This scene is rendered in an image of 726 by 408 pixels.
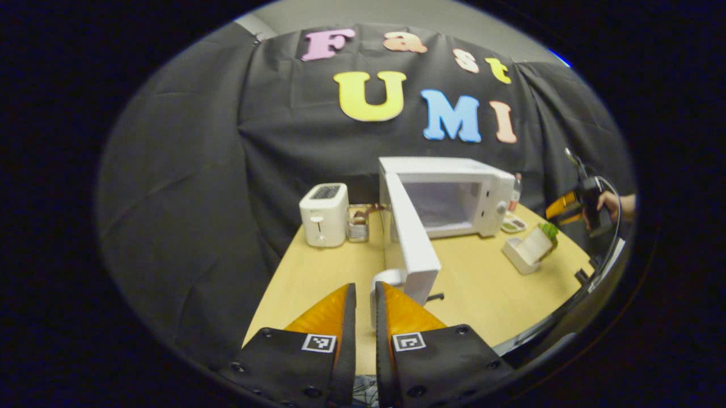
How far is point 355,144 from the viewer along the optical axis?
0.794 m

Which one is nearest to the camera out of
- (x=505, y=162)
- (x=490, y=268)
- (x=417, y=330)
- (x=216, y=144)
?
(x=417, y=330)

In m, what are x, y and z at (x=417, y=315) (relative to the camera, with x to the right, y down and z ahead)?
(0.032, 0.073, 0.086)

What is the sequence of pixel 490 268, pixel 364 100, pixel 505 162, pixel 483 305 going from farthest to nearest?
pixel 505 162, pixel 364 100, pixel 490 268, pixel 483 305

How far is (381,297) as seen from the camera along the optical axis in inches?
4.36

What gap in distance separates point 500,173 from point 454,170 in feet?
0.628

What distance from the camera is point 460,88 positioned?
680 millimetres

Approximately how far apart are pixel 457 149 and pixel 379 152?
436 millimetres

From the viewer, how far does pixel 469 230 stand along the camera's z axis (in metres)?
0.593

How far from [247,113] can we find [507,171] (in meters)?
1.552

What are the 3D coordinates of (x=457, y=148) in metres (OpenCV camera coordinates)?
(0.506, -0.363, 0.839)

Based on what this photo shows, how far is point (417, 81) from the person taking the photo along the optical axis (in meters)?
0.688

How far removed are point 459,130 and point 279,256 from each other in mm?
1401

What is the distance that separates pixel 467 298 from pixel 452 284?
6.8 centimetres

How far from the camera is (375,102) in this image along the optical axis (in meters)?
0.733

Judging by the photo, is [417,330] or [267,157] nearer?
[417,330]

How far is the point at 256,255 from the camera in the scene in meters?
0.802

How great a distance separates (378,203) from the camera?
0.923 metres

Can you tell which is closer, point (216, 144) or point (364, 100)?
point (216, 144)

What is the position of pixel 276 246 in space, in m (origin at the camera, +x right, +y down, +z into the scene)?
(-0.549, 0.279, 1.024)

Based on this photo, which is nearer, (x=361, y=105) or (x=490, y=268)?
(x=490, y=268)

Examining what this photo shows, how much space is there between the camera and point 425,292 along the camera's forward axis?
0.151 meters

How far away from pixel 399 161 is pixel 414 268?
23.22 inches
